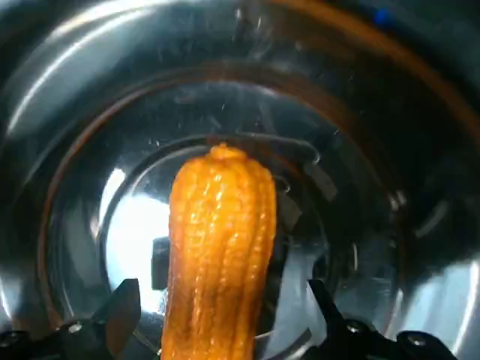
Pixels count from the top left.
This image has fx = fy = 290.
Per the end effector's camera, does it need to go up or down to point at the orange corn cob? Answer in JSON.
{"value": "up"}

